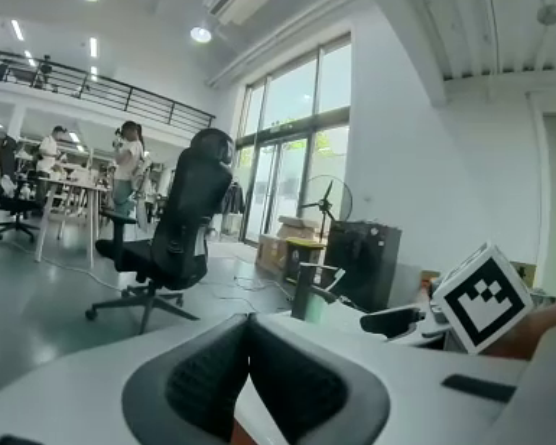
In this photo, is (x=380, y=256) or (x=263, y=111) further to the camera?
(x=263, y=111)

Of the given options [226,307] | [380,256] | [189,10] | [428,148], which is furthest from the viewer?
[189,10]

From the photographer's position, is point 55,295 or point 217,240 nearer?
point 55,295

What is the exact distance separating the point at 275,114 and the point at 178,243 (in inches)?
192.07

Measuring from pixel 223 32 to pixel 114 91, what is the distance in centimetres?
343.6

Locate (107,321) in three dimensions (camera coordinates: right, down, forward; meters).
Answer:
(-0.986, 0.612, 1.015)

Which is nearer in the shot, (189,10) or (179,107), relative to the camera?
(189,10)

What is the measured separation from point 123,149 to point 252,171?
138.25 inches

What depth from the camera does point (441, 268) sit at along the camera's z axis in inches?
87.11

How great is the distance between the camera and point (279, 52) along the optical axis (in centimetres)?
451.9

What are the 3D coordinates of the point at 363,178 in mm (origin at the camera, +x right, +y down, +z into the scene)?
(1212, -609, 3006)

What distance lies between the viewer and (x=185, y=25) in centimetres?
454.6

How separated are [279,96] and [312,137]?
1889 millimetres

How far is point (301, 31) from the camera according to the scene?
397.7cm

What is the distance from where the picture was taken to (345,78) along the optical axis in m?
3.63

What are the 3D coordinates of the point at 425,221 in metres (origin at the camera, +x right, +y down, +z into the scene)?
(1.741, 0.010, 2.392)

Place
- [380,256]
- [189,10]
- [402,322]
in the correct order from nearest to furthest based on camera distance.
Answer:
[402,322], [380,256], [189,10]

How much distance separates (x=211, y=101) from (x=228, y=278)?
643.1 cm

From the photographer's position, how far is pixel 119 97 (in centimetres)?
453.8

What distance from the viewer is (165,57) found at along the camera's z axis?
16.339 feet

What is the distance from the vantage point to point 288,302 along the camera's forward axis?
212.1cm

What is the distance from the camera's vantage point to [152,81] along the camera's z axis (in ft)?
16.50

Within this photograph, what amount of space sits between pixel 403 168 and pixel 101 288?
3.43 meters
